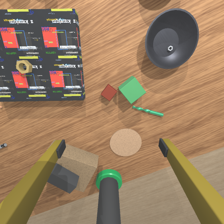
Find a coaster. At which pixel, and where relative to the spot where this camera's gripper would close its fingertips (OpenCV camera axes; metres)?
[125,142], offset (0.042, 0.063, 0.260)

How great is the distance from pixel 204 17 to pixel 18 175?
2.280 ft

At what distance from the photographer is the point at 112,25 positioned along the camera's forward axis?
28.6 cm

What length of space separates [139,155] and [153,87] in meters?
0.220

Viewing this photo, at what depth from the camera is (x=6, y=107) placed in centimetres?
35.0

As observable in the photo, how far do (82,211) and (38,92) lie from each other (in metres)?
2.227

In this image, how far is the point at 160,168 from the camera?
43.3 cm

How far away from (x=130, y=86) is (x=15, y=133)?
1.190ft

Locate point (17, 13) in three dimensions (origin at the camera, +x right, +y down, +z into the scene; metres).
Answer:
(-0.187, -0.194, 0.251)

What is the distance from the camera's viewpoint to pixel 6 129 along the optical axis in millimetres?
374

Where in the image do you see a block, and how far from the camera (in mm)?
(109, 92), 315 mm

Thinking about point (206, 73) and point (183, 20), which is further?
point (206, 73)

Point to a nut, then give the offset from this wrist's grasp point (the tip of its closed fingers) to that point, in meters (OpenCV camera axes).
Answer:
(21, 68), offset (-0.200, -0.128, 0.150)

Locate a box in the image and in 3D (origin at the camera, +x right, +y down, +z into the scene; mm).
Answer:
(44, 51), at (-146, -131, 276)

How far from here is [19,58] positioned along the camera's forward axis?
0.280 m

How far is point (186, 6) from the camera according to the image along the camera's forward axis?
0.903ft

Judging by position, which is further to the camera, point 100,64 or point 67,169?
point 67,169

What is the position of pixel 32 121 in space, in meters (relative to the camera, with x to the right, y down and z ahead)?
(-0.229, 0.028, 0.366)

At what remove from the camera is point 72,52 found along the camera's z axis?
277 millimetres

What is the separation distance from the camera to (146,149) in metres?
0.405

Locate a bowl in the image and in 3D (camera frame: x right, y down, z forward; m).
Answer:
(173, 35), at (0.140, -0.176, 0.290)
